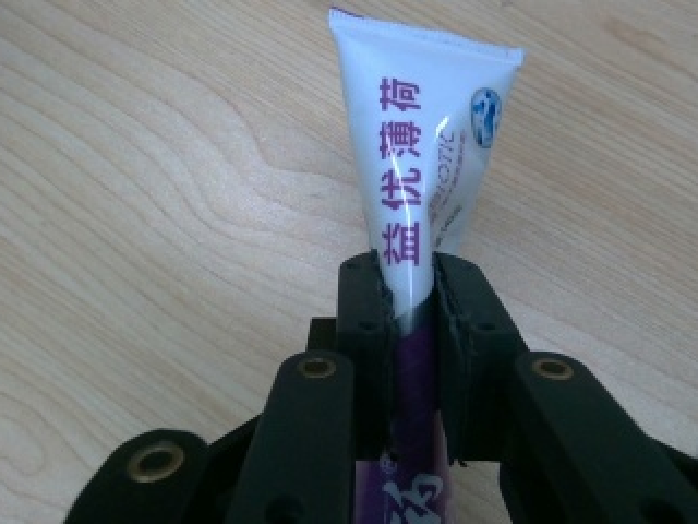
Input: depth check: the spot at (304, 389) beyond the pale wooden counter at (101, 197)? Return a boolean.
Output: false
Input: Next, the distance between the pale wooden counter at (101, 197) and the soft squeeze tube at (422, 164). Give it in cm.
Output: Estimated: 13.4 centimetres.
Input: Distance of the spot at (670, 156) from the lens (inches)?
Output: Its depth is about 5.9 inches.
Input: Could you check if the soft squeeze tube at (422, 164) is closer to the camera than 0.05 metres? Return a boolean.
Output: false
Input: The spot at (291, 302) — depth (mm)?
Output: 153 millimetres.
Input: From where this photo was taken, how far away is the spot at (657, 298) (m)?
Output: Close to 0.141 metres.
